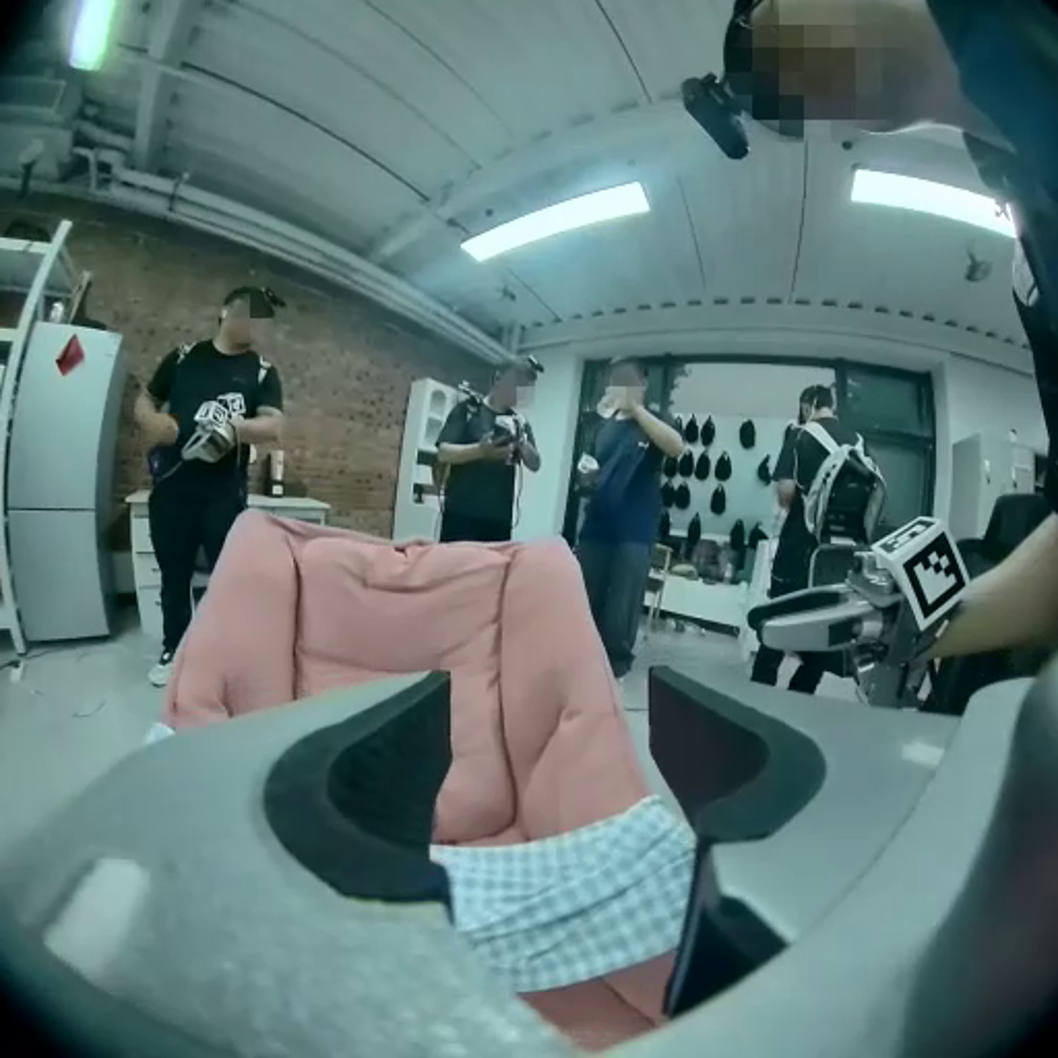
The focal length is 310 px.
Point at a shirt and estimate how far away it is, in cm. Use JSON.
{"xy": [625, 505], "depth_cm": 141.4}
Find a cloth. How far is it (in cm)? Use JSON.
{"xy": [614, 571], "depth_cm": 144.3}
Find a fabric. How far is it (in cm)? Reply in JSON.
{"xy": [482, 490], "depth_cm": 149.8}
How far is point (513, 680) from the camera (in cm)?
48.5
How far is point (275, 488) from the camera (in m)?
1.731
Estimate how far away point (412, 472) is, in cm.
269.5
